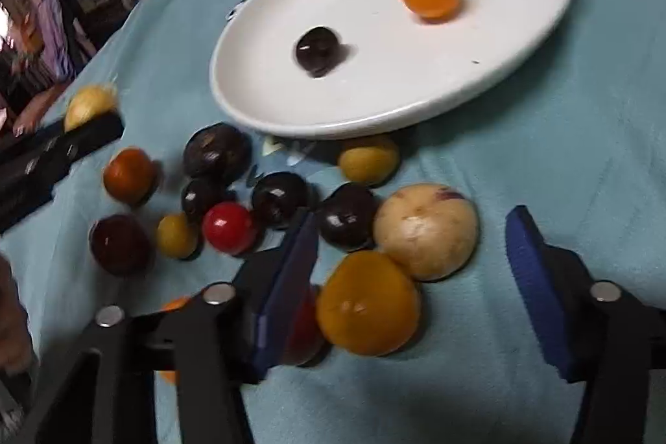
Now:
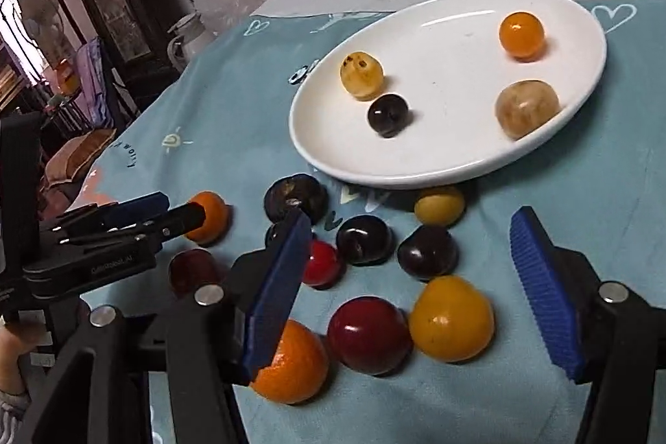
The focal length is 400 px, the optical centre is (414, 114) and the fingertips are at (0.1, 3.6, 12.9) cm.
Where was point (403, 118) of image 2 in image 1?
[333, 55]
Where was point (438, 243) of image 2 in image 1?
[362, 207]
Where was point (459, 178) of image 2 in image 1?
[394, 125]
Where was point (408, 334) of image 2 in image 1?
[317, 319]
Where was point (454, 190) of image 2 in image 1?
[386, 141]
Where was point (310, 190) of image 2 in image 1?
[229, 141]
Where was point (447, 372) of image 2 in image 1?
[369, 366]
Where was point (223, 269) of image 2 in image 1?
[146, 234]
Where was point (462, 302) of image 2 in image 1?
[382, 284]
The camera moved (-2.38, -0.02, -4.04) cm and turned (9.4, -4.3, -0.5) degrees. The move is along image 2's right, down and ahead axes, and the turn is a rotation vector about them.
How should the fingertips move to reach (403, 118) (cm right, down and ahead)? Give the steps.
Match in image 1: (333, 55)
Lens distortion: small
Corrected for the turn = (333, 55) rotated by (-9.4, 4.3, 0.5) degrees = (365, 121)
Shift in x = 365 - 403 = -38 px
Pixels from centre = 365 - 414 = -49 px
Depth = (focal length × move right - pixels from centre × move ahead) / shift = (400 × (-2.38) - (-49) × (-4.04)) / (-38) = (-952 - 197.96) / (-38) = -1149.96 / (-38) = 30.3 cm
Right of the camera = (x - centre x) × depth / focal length = (403 - 414) × 30.3 / 400 = -0.8 cm
Down from the camera = (y - centre y) × depth / focal length = (118 - 114) × 30.3 / 400 = 0.3 cm
From the fingertips = (right, down, depth) - fingertips = (-0.8, 0.3, 30.3) - (0.1, 3.6, 12.9) = (-0.9, -3.3, 17.4) cm
Between the fingers? no
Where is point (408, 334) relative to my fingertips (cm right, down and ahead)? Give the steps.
Match in image 1: (317, 319)
Lens distortion: significant, but it mostly cancels in the depth
Corrected for the turn = (317, 319) rotated by (-9.4, 4.3, 0.5) degrees = (338, 405)
Shift in y = 405 - 334 = 71 px
Pixels from centre = 405 - 114 = 291 px
Depth = (focal length × move down - pixels from centre × move ahead) / shift = (400 × (-0.02) - 291 × (-4.04)) / 71 = (-8 - (-1175.64)) / 71 = 1167.64 / 71 = 16.4 cm
Right of the camera ≈ -0.3 cm
Down from the camera ≈ 10.1 cm
From the fingertips = (right, down, depth) - fingertips = (-0.3, 10.1, 16.4) - (0.1, 3.6, 12.9) = (-0.4, 6.5, 3.5) cm
Between the fingers? no
